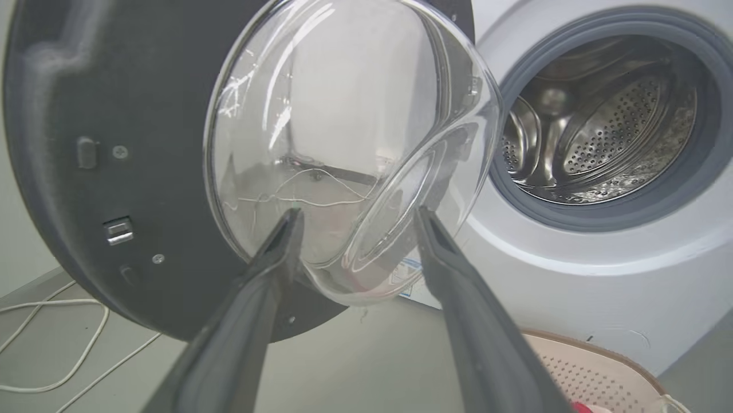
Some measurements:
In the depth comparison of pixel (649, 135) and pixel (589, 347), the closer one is pixel (589, 347).
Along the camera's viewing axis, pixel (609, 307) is 52.0 centimeters out.
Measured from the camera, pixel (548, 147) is 79.8 centimeters away.
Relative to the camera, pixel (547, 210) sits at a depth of 50.7 centimeters.
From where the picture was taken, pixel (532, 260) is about 54.1 centimeters away.
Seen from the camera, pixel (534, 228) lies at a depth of 52.4 centimeters.
